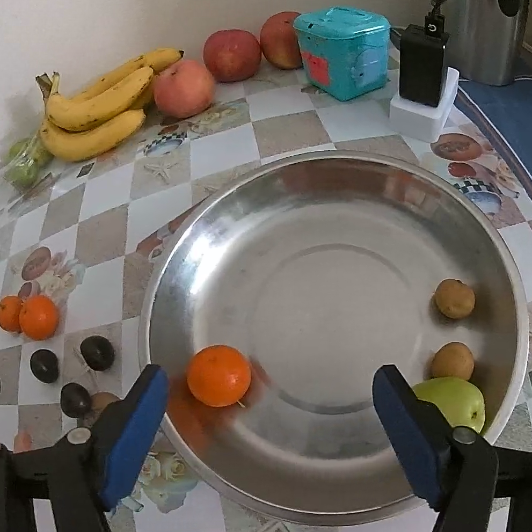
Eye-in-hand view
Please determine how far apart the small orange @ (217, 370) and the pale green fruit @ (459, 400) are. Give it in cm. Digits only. 12.7
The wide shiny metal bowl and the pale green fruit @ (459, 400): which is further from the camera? wide shiny metal bowl
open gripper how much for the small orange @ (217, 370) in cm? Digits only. 3.7
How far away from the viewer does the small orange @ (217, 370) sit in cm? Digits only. 17.8
